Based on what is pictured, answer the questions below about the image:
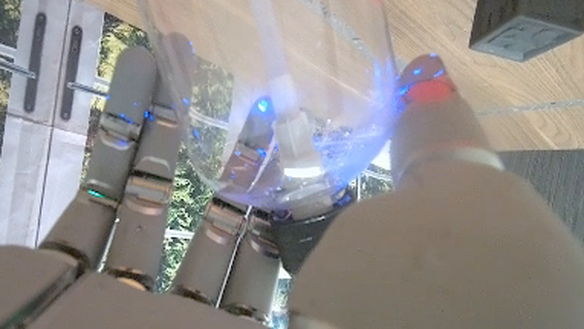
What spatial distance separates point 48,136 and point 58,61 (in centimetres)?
10.0

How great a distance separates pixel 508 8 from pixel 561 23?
38mm

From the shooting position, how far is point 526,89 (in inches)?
21.22

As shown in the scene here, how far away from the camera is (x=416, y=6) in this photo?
412 mm

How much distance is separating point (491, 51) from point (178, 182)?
448mm

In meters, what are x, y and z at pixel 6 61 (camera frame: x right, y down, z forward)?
(-0.381, -0.128, 0.422)

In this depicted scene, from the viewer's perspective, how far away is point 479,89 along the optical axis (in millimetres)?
560

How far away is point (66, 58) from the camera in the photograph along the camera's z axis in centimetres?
46.8

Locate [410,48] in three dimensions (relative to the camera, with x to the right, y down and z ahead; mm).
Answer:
(143, -131, 486)

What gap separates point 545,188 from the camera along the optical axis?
145.7cm

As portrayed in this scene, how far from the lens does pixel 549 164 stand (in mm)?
1487

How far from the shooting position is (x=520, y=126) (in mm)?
661

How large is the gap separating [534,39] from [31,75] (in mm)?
564

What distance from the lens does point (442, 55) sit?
49.2 centimetres

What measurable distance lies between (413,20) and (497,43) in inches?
4.25

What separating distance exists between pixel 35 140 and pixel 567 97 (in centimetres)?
72.6

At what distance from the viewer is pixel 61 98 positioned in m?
0.461

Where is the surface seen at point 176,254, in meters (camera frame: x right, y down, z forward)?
(-0.204, 0.147, 0.566)
